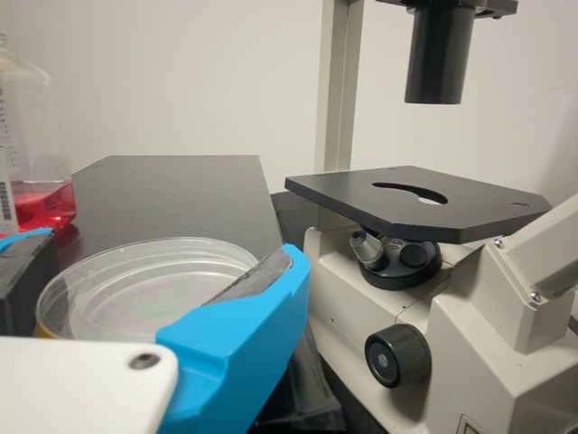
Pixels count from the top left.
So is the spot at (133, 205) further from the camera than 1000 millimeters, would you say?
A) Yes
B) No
B) No
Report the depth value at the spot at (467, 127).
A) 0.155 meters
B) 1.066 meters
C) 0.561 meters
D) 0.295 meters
B) 1.066 meters
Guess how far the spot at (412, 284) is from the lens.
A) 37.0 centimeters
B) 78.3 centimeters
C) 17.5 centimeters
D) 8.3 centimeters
A) 37.0 centimeters
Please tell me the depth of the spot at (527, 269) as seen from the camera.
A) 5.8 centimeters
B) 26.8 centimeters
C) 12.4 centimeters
B) 26.8 centimeters
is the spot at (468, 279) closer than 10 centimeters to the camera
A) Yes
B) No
B) No
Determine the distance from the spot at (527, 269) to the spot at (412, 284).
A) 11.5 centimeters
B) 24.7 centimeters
A) 11.5 centimeters
